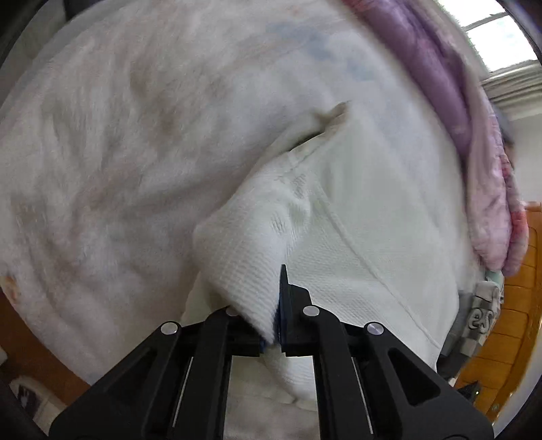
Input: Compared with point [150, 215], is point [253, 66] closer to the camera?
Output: no
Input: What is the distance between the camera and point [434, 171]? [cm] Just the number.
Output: 37.3
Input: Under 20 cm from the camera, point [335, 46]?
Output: no
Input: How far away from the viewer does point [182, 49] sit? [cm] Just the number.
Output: 16.7
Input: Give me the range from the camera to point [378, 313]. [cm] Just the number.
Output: 23.4
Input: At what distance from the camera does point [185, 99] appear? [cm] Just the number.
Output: 17.4
